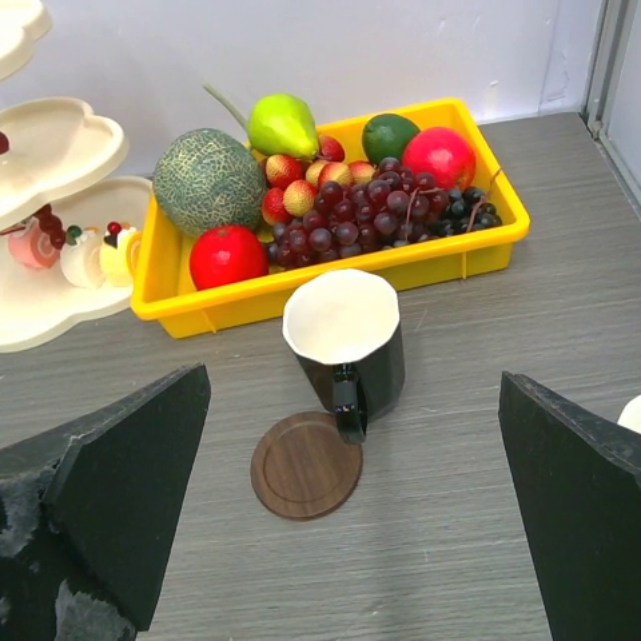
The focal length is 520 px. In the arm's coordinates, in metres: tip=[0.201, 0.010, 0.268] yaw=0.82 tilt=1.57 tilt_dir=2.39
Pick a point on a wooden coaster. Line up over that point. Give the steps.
Wooden coaster: at (306, 473)
Going straight down, the gripper lands at: (422, 596)
Offset right in the image ~ -0.083 m
Offset up in the image ~ 0.089 m
Image right, in the arm's axes = (cos(yaw), sin(yaw)) = (cos(0.82), sin(0.82)) = (0.682, 0.731)
Image up, in the arm's axes = (-sin(yaw), cos(yaw)) = (-0.731, 0.682)
Move = offset right * image right + offset up * image up = -0.083 * (0.682, 0.731) + 0.089 * (-0.731, 0.682) = (-0.122, 0.000) m
Goal = tip + move = (0.201, 0.010) + (-0.122, 0.000) = (0.079, 0.010) m
Length of the move = sqrt((-0.122)**2 + 0.000**2) = 0.122 m
Lined up before moving (within 0.02 m)? 0.122 >= 0.02, so no
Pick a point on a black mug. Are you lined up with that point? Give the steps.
Black mug: at (341, 317)
Going straight down, the gripper lands at: (422, 596)
Offset right in the image ~ -0.040 m
Offset up in the image ~ 0.166 m
Image right, in the arm's axes = (cos(yaw), sin(yaw)) = (cos(0.82), sin(0.82)) = (0.682, 0.731)
Image up, in the arm's axes = (-sin(yaw), cos(yaw)) = (-0.731, 0.682)
Move = offset right * image right + offset up * image up = -0.040 * (0.682, 0.731) + 0.166 * (-0.731, 0.682) = (-0.149, 0.084) m
Goal = tip + move = (0.201, 0.010) + (-0.149, 0.084) = (0.052, 0.094) m
Length of the move = sqrt((-0.149)**2 + 0.084**2) = 0.171 m
Lined up (within 0.02 m)? 0.171 >= 0.02, so no
